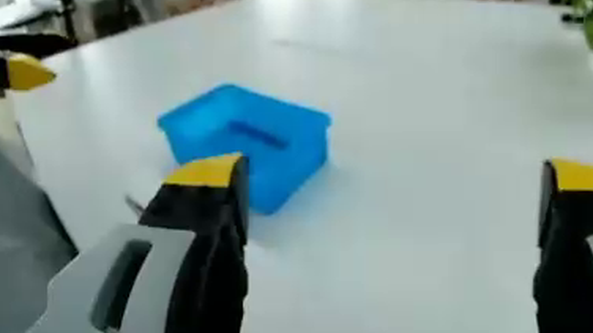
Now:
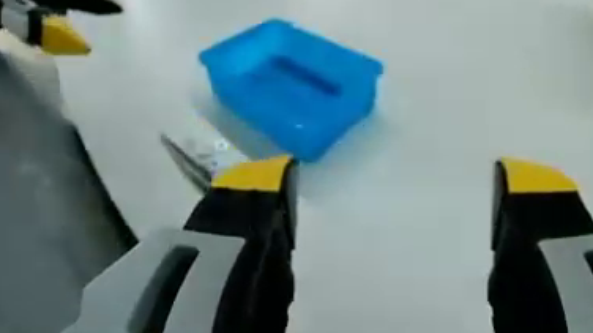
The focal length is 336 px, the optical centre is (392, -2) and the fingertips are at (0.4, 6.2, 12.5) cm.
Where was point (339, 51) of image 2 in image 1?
[289, 108]
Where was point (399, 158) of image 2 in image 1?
[355, 204]
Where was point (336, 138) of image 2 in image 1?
[292, 189]
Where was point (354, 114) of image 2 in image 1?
[307, 166]
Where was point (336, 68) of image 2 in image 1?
[287, 125]
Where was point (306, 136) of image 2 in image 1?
[260, 186]
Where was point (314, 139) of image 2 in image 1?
[268, 190]
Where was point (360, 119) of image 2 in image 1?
[314, 170]
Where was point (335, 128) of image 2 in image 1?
[290, 181]
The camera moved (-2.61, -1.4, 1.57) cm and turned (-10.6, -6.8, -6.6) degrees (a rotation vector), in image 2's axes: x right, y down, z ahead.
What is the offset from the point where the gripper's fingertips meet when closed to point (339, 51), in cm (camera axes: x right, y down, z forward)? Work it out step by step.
Match in image 1: (289, 108)
Lens distortion: too large to triangulate
Depth by eye ≈ 35.9 cm
Right of the camera = (x - centre x) × depth / focal length = (339 - 392) × 35.9 / 336 = -5.7 cm
Down from the camera = (y - centre y) × depth / focal length = (51 - (-2)) × 35.9 / 336 = 5.7 cm
From the fingertips = (right, down, depth) - fingertips = (-5.7, 5.7, 35.9) - (0.4, 6.2, 12.5) = (-6.1, -0.5, 23.4) cm
Would closing now pinch that exact spot? no
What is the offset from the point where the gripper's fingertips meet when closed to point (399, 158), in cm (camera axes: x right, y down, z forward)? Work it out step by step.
Match in image 1: (355, 204)
Lens distortion: too large to triangulate
Depth by eye ≈ 28.7 cm
Right of the camera ≈ 0.7 cm
Down from the camera ≈ 14.9 cm
From the fingertips = (right, down, depth) - fingertips = (0.7, 14.9, 28.7) - (0.4, 6.2, 12.5) = (0.3, 8.7, 16.2) cm
Would closing now pinch that exact spot? no
